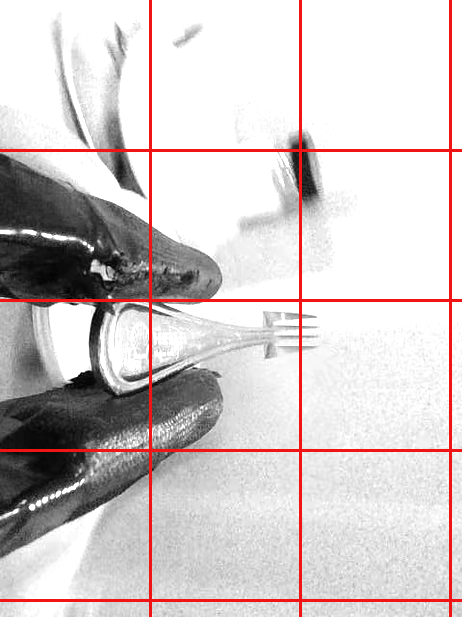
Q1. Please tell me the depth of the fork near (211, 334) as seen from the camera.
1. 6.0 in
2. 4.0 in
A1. 2

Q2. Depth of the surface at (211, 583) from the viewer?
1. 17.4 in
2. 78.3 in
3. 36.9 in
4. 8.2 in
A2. 4

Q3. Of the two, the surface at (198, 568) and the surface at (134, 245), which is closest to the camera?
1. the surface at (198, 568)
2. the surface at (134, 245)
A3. 2

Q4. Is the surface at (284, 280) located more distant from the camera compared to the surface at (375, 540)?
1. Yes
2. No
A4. 1

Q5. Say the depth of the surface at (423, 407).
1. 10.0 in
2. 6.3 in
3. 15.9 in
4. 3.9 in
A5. 1

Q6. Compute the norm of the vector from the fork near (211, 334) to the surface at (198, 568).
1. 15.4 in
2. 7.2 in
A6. 2

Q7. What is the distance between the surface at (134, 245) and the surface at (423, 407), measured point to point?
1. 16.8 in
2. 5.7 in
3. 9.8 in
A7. 3

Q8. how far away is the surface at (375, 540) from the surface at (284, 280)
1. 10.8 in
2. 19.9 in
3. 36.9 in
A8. 1

